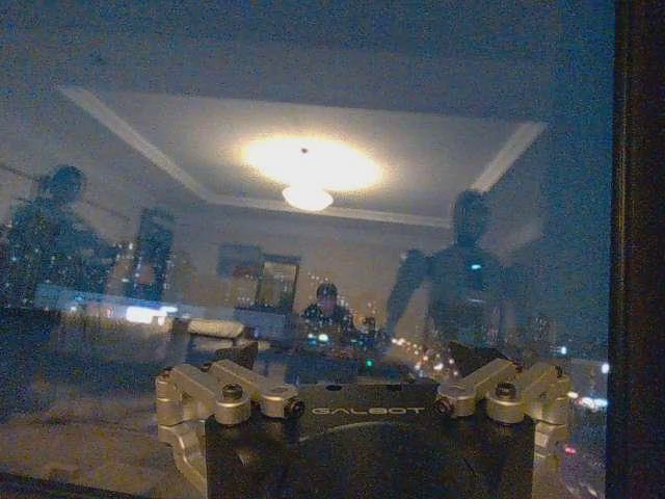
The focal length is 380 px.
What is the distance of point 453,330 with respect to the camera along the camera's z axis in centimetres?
41.0

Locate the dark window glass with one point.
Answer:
[313,156]

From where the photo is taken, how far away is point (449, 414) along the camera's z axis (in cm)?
11.8

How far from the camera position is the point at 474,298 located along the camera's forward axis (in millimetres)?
411

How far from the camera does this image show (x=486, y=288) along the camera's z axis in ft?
1.35
